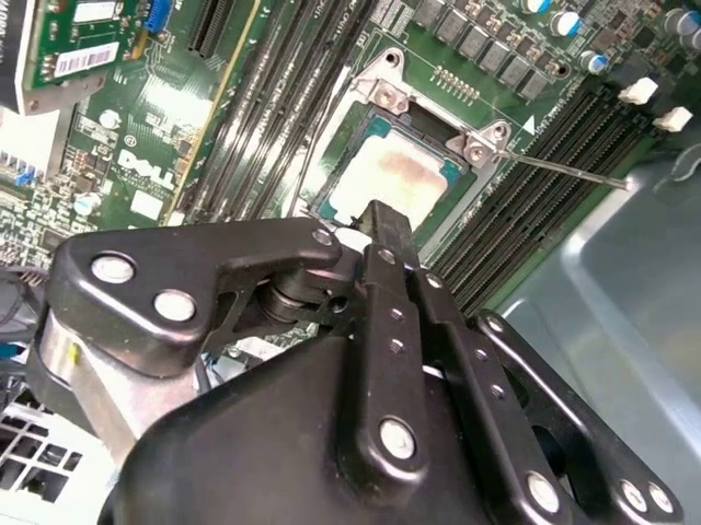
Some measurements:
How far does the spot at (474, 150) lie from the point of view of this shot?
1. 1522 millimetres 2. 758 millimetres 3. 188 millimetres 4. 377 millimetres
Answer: 3
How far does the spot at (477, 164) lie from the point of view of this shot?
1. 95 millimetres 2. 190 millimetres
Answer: 2
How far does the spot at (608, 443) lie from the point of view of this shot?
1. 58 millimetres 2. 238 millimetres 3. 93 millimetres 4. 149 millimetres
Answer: 3
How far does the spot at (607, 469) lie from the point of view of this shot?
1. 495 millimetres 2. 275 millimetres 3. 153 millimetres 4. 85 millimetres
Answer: 4
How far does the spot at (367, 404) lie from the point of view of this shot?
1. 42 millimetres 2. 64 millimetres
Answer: 2
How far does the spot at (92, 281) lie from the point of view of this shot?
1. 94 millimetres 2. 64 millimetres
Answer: 2
